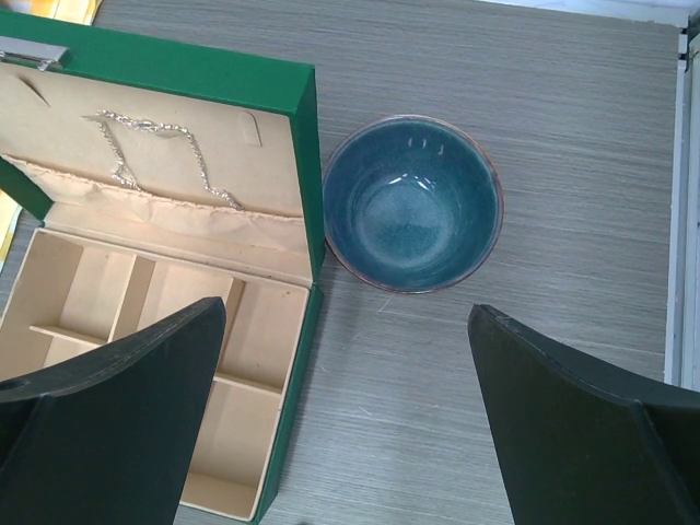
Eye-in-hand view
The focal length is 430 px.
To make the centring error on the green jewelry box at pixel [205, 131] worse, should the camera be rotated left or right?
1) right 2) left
1
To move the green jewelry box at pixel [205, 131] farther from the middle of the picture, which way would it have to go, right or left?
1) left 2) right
1
